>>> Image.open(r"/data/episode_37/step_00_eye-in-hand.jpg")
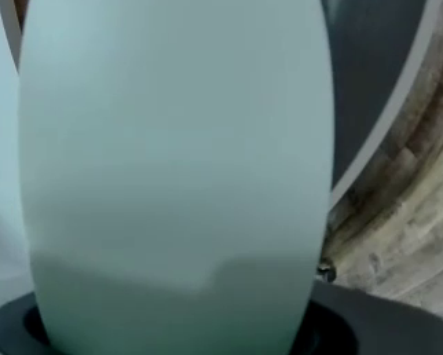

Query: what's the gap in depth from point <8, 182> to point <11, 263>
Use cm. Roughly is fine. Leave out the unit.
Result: 105
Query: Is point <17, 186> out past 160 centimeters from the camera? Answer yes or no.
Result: No.
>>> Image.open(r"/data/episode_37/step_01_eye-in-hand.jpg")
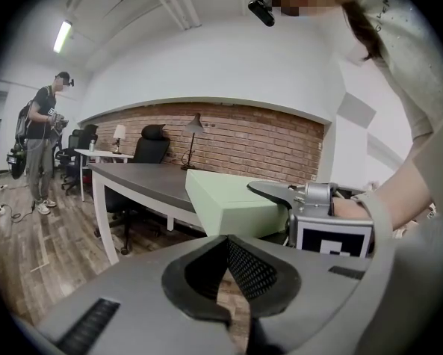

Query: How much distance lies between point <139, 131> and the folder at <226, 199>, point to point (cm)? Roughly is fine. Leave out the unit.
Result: 169
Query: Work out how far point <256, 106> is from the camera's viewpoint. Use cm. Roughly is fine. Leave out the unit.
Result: 89
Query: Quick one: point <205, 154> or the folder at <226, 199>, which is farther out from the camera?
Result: point <205, 154>
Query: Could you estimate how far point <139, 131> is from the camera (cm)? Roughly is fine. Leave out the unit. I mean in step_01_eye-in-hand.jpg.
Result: 126
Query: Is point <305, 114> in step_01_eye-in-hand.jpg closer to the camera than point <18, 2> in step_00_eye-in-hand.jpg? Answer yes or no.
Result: No.
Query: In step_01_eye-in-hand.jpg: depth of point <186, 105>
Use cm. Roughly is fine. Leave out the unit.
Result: 109
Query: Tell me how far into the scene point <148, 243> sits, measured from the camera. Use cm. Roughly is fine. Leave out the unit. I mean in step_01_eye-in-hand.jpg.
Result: 89
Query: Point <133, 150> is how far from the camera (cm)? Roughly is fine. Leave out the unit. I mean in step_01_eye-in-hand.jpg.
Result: 130
